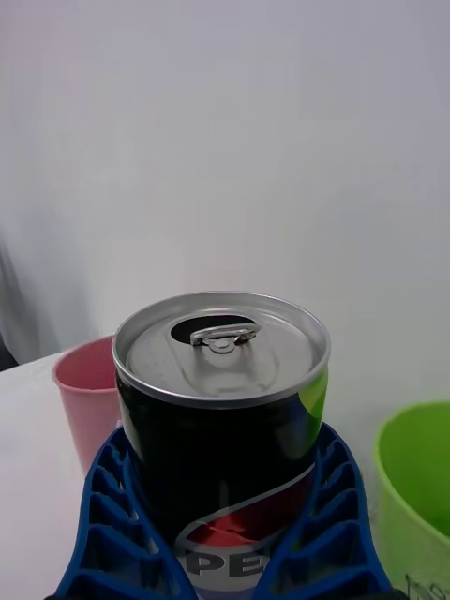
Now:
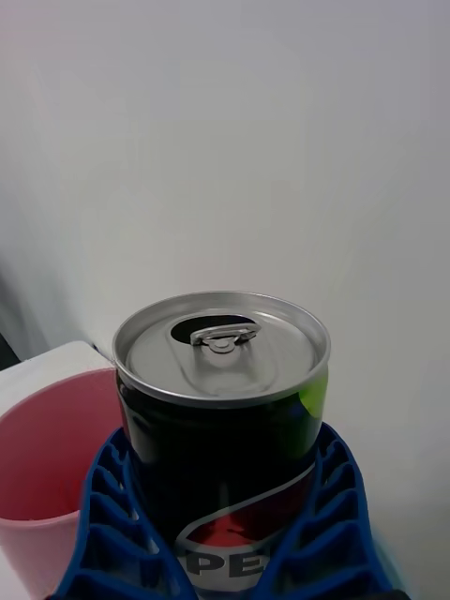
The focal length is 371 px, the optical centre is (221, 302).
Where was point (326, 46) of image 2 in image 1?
[274, 145]
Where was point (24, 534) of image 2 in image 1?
[95, 398]
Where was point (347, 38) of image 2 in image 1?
[283, 143]
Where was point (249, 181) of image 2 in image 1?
[234, 214]
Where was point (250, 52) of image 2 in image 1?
[236, 142]
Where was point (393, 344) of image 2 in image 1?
[313, 310]
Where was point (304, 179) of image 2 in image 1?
[264, 213]
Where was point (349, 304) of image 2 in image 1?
[289, 287]
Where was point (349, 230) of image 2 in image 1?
[287, 242]
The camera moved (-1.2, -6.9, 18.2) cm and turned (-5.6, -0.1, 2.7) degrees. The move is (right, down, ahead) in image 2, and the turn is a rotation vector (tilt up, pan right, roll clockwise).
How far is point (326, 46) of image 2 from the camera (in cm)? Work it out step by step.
Match in image 1: (274, 145)
Lens distortion: too large to triangulate
Estimated depth ≈ 22.1 cm
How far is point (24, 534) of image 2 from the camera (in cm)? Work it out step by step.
Match in image 1: (95, 398)
Lens distortion: too large to triangulate
Estimated depth ≈ 21.7 cm
